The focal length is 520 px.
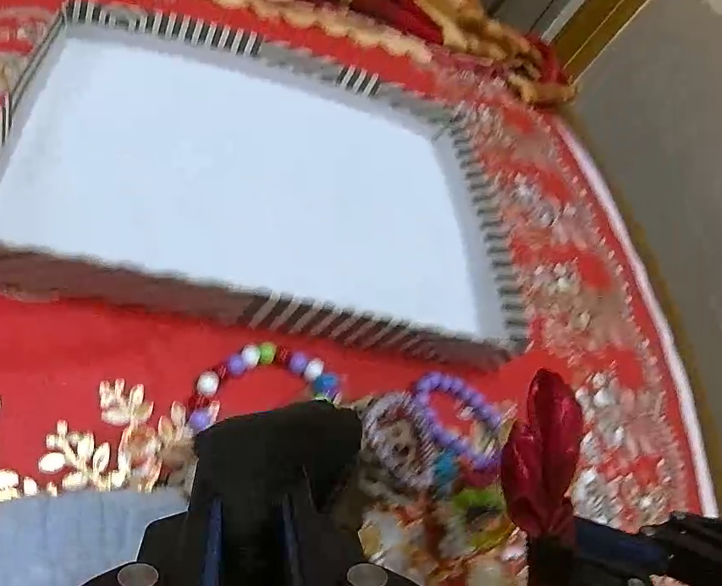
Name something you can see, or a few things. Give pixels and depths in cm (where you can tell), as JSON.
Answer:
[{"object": "striped tray", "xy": [0, 133], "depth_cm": 21.8}, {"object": "grey cloth", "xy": [68, 547]}, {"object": "black cloth pouch", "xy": [279, 446], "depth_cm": 12.5}]

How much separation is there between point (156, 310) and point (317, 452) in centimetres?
14.3

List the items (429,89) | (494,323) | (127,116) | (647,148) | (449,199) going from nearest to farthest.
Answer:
(127,116)
(494,323)
(449,199)
(429,89)
(647,148)

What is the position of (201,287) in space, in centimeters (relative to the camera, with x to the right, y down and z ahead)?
(-7.1, -0.3, 22.6)

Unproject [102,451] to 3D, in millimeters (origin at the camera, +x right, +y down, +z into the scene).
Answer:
(-110, 68, 198)

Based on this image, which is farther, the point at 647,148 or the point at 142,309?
the point at 647,148

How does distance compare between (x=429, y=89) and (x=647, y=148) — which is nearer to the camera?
(x=429, y=89)

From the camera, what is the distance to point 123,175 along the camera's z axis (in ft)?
0.900

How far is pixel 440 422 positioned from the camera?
302 mm

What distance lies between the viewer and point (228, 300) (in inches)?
9.34

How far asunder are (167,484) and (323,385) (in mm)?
94

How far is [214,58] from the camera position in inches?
13.99

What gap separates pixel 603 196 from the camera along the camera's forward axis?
63.0cm

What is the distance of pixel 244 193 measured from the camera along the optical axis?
0.312 m

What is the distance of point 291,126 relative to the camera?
0.368m

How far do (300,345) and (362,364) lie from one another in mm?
39

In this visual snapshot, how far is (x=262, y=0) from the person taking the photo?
465 mm

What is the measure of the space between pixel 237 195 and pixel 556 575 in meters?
0.263
